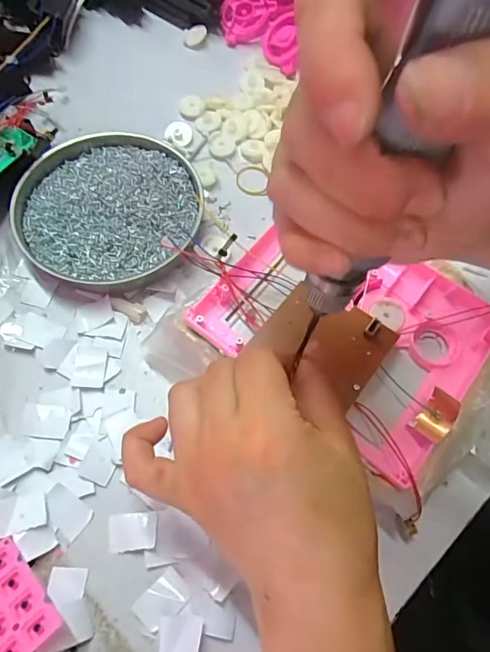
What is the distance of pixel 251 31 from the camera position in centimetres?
44.9

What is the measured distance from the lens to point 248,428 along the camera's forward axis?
189 mm

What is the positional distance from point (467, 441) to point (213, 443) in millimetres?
165

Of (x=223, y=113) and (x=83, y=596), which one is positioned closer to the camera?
(x=83, y=596)

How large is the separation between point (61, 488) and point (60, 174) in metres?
0.234

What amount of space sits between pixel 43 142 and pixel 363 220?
0.320 meters

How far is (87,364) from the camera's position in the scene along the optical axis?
0.312m

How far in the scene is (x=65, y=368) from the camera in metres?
0.310

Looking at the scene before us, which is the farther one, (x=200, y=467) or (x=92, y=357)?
(x=92, y=357)

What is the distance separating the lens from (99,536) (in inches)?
10.80

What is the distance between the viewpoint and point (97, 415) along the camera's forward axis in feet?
0.980

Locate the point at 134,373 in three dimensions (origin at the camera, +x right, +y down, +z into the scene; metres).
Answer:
(-0.075, 0.033, 0.316)

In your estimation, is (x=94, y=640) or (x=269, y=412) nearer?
(x=269, y=412)

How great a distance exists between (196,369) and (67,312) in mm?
108

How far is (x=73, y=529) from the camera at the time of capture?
0.274 m

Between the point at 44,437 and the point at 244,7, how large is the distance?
1.421ft

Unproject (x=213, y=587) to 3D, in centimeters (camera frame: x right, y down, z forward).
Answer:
(-1.8, 14.6, 26.0)

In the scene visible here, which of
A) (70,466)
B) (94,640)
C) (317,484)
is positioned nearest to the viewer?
(317,484)

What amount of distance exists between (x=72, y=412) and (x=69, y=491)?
0.048 meters

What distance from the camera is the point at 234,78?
1.414 ft

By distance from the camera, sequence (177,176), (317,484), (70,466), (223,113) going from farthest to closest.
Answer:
(223,113) → (177,176) → (70,466) → (317,484)

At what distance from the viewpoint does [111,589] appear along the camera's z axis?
0.263 m

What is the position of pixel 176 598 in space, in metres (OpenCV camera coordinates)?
(-0.038, 0.151, 0.258)
